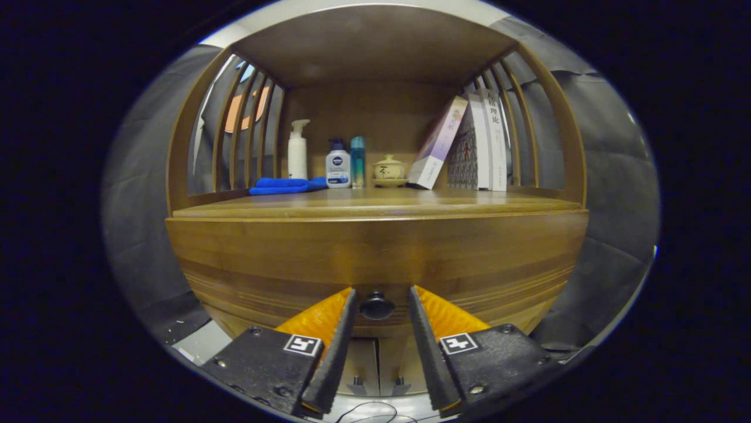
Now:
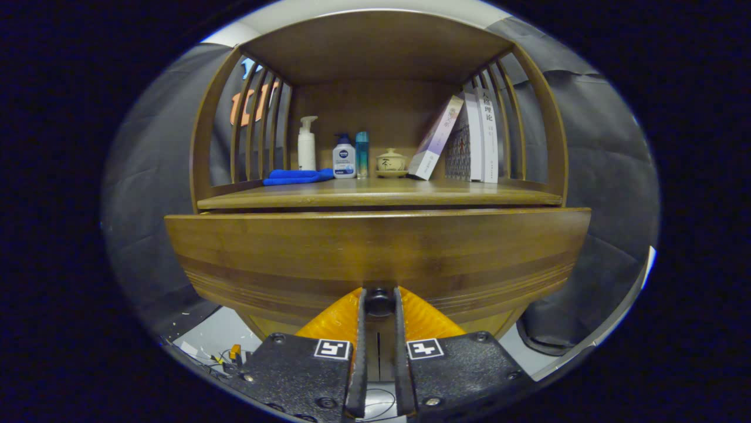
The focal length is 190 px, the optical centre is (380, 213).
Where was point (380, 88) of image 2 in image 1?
[377, 90]
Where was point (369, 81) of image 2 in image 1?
[365, 83]
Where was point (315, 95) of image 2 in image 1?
[309, 98]
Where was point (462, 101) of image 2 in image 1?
[466, 102]
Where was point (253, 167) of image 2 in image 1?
[238, 175]
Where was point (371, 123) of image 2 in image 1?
[367, 128]
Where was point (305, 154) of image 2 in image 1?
[296, 161]
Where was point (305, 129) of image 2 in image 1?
[296, 134]
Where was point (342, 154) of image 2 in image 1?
[336, 161]
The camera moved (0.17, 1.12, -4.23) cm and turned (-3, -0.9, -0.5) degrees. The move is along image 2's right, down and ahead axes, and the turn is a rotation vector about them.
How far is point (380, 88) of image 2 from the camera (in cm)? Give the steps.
In image 1: (377, 90)
Lens distortion: too large to triangulate
Depth: about 43.3 cm
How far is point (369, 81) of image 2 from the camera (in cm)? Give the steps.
In image 1: (365, 83)
Lens distortion: too large to triangulate
Depth: about 42.4 cm
